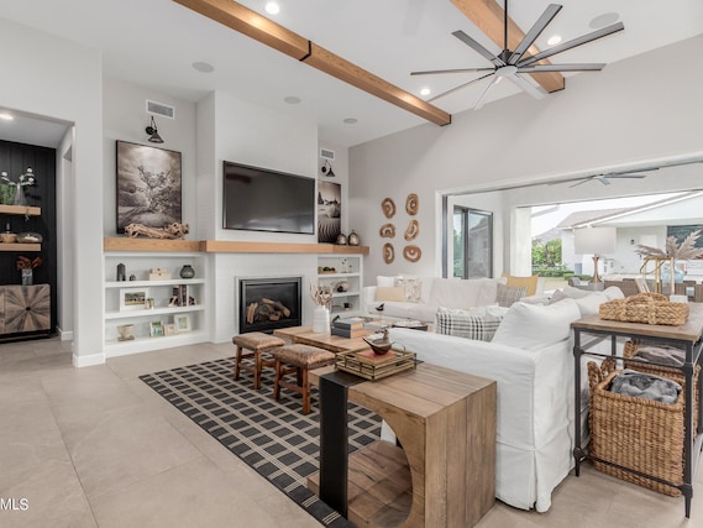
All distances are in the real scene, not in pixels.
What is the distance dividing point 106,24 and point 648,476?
204 inches

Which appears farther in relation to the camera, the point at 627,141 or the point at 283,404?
the point at 627,141

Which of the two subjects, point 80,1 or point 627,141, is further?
point 627,141

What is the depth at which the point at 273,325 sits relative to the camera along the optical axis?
18.0ft

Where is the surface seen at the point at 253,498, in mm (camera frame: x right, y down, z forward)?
(-465, 1115, 1773)

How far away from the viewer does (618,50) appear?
13.3ft

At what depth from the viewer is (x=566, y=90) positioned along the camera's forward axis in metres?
4.62

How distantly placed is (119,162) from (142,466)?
3.81 m

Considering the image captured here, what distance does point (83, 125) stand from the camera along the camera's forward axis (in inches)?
150

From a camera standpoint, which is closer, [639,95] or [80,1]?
[80,1]

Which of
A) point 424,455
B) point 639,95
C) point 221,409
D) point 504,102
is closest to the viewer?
point 424,455

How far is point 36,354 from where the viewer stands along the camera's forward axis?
429 cm

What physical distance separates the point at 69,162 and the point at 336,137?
13.4ft

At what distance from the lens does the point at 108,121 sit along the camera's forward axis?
4452 millimetres

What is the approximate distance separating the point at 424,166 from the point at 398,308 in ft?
7.83

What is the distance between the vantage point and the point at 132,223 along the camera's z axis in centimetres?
460

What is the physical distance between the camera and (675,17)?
3.52 metres

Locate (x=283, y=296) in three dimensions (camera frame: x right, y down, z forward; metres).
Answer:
(-1.03, 0.49, 5.67)

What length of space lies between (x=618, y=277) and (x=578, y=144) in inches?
92.3

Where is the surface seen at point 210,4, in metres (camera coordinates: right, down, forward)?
(-1.13, -2.08, 2.98)

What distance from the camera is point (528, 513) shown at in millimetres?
1717

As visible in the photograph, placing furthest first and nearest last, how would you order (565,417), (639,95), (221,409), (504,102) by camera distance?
1. (504,102)
2. (639,95)
3. (221,409)
4. (565,417)

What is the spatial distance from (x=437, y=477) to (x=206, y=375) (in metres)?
2.77
